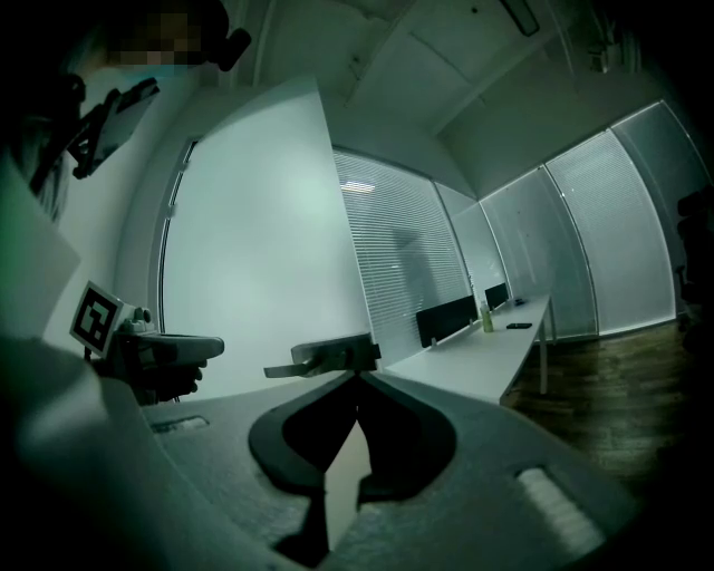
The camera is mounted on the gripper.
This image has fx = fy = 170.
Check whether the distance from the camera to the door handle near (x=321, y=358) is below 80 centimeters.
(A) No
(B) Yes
B
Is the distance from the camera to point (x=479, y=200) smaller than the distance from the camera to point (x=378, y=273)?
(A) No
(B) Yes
A
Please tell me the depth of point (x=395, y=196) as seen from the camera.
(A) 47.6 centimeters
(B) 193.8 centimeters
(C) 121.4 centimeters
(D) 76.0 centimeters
C
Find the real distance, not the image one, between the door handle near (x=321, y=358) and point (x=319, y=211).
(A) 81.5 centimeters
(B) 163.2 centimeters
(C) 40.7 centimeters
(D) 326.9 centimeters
A
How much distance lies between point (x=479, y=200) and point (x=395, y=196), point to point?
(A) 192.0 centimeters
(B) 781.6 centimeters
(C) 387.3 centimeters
A
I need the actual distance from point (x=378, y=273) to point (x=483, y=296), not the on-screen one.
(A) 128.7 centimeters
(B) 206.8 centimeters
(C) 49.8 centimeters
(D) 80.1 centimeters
A
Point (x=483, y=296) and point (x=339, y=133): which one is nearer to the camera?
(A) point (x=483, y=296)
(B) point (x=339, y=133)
B
